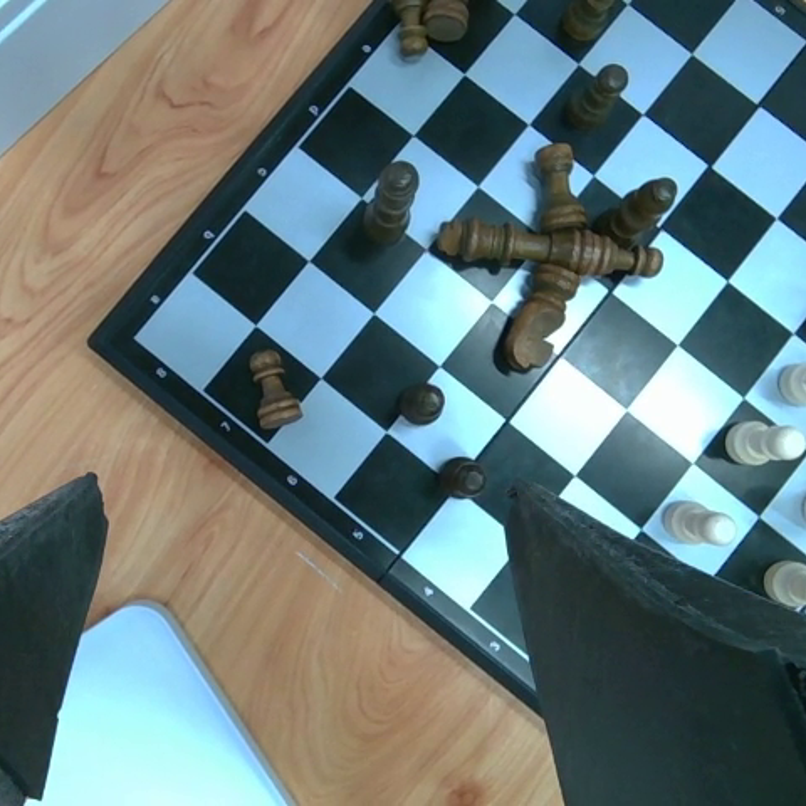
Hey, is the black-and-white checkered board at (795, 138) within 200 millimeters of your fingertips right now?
no
